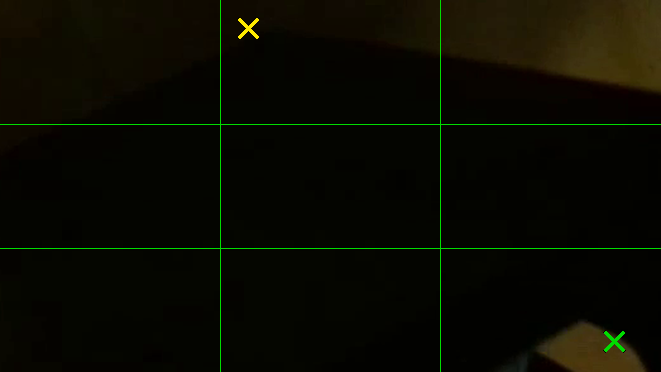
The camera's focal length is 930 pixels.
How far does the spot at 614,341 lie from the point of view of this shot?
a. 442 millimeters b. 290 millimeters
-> b
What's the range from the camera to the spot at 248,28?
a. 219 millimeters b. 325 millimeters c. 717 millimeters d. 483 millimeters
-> a
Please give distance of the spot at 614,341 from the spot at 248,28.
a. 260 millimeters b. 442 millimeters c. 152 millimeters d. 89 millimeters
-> c
